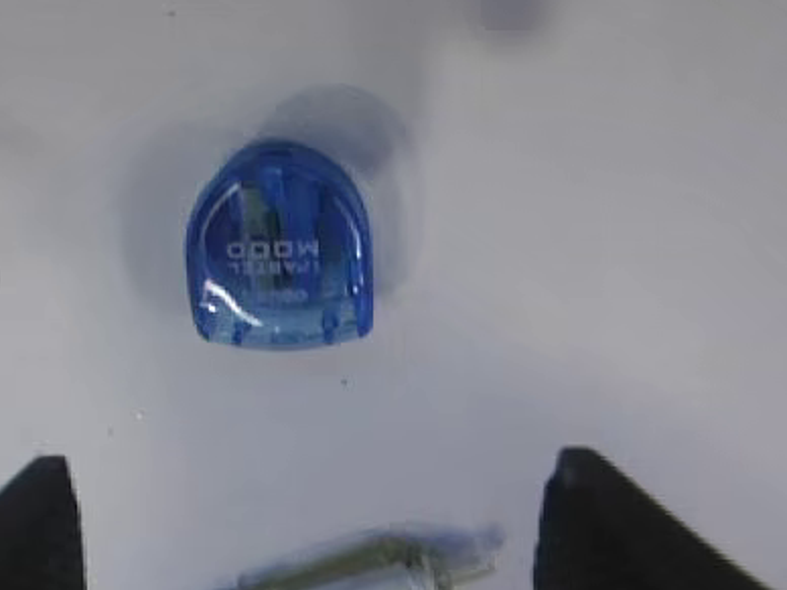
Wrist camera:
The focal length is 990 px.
[request] How far laterally do the gripper fingers have to travel to be aligned with the blue pencil sharpener at x=278, y=238, in cm? Tell me briefly.
[reply] It's 0.3 centimetres to the left.
[request] In the eye-in-hand camera, how far vertically is the pen at x=392, y=574 from the gripper's approach line, in cm? Tell me briefly.
[reply] Nudge it 7.8 centimetres down.
[request] Left or right of the gripper: the pen at x=392, y=574? Tell me briefly.
[reply] The pen at x=392, y=574? right.
[request] how much up/down does the arm need to go, in the gripper frame, to face the blue pencil sharpener at x=278, y=238 straight on
Use cm. Tell me briefly.
[reply] Move 0.1 centimetres up.
